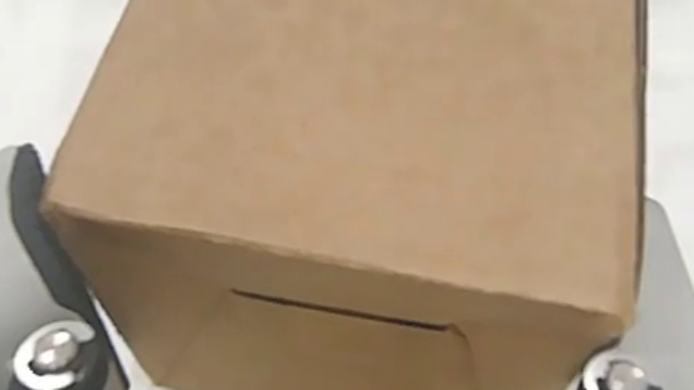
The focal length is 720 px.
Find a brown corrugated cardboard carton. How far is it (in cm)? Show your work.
Position in the image: (344, 180)
Edges: (88, 86), (642, 183)
Size in the image = sqrt((642 - 88)^2 + (183 - 86)^2) = 562 px
True size ≈ 7.5 cm
Depth = focal length * true size / size in the image = 720 * 7.5 / 562 = 9.6 cm
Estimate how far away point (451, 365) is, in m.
0.11
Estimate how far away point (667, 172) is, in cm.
19.6
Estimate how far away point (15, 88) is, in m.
0.20
